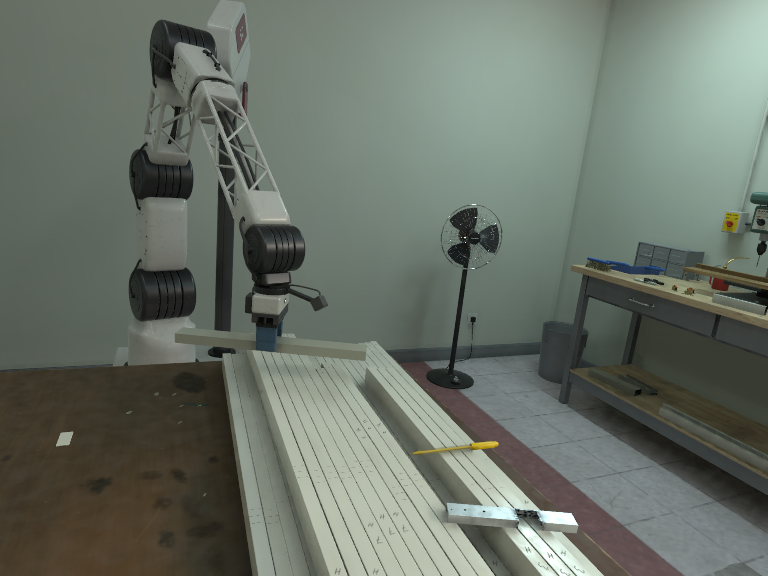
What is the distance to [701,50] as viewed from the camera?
3003mm

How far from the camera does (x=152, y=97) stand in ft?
4.23

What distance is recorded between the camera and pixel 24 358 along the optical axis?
2720 millimetres

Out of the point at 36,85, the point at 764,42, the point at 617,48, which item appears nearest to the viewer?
the point at 36,85

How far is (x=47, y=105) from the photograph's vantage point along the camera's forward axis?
248.8cm

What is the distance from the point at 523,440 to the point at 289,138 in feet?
7.15

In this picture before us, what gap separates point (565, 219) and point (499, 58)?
1.32 metres

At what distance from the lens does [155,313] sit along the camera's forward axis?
141.1 centimetres

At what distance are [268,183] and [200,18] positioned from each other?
916mm

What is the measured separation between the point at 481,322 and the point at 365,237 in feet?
3.92

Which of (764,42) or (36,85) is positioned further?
(764,42)

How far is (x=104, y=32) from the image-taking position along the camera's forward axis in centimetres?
250.5

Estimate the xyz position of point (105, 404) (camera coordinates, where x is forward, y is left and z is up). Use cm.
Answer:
(100.3, 55.8, -23.3)

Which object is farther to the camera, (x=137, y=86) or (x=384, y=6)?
(x=384, y=6)

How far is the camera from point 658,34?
10.713ft

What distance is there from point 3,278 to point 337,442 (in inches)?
103.38

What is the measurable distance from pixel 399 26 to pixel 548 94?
1228mm

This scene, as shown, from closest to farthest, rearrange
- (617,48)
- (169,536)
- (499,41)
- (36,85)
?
1. (169,536)
2. (36,85)
3. (499,41)
4. (617,48)

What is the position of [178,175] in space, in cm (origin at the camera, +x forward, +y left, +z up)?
(137.3, 56.3, 30.8)

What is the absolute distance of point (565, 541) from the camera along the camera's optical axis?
68.8 cm

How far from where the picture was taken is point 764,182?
2.69 meters

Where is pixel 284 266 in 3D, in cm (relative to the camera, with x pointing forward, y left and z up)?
(95.3, 18.9, 4.1)
